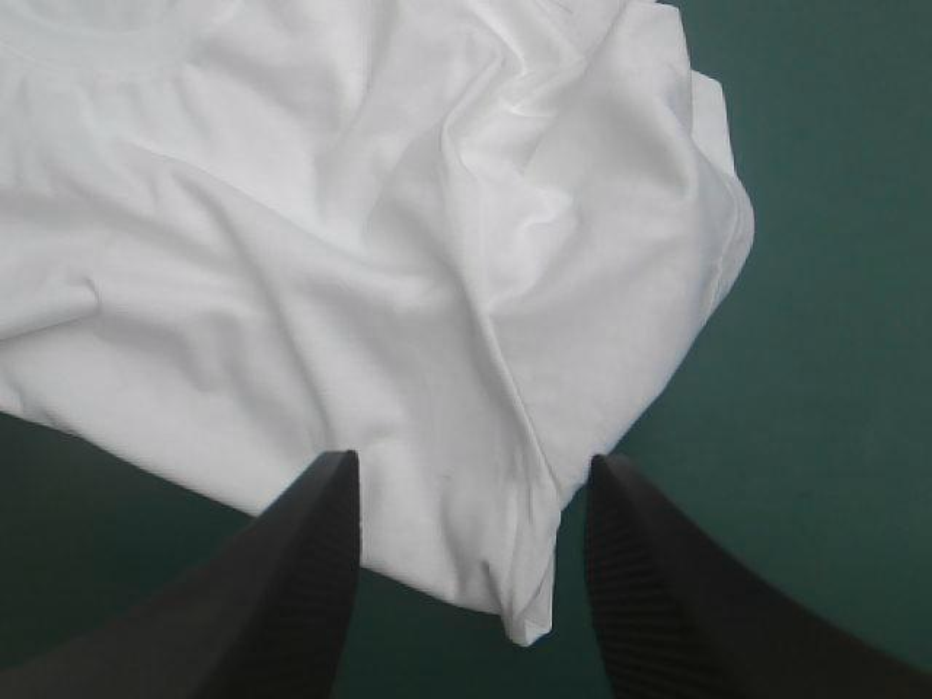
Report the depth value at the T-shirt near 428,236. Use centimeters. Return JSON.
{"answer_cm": 30.3}

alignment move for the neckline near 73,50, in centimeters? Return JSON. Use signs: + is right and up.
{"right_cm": -18.2, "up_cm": 6.9}

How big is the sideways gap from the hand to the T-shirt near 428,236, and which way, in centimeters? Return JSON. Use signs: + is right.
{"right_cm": -1.7}

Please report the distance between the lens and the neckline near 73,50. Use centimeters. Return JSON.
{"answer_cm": 33.4}

